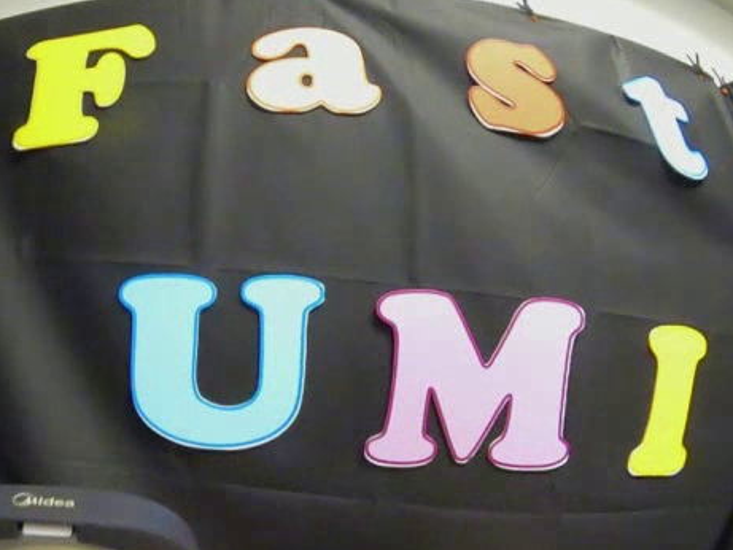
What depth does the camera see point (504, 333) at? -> 0.819 m.
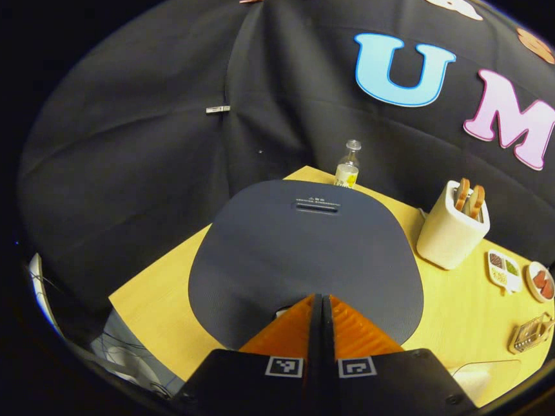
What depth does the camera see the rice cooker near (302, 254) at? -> 0.175 m.
